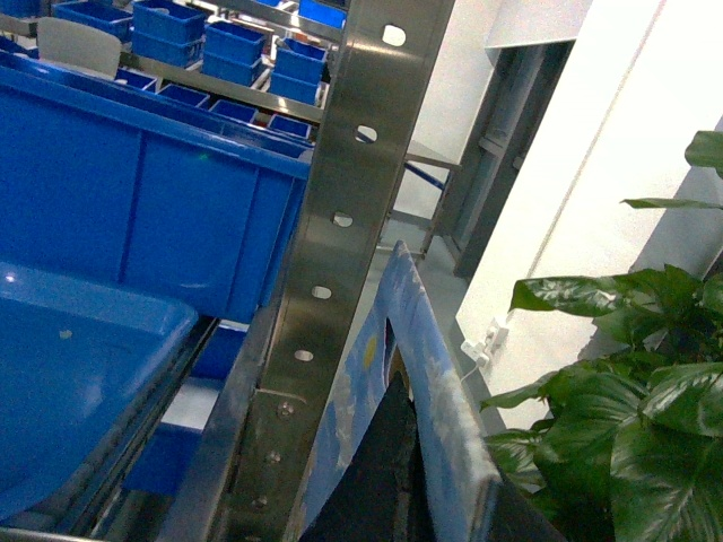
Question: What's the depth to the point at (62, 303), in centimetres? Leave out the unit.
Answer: 39.4

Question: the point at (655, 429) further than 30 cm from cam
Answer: Yes

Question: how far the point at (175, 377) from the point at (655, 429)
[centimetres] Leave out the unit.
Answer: 64.9

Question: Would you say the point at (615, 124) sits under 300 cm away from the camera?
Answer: Yes

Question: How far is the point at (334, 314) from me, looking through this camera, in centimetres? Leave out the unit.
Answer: 29.2

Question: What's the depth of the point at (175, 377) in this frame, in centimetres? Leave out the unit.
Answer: 37.1

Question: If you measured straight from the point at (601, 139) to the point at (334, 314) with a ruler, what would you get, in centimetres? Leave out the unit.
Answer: 136.0

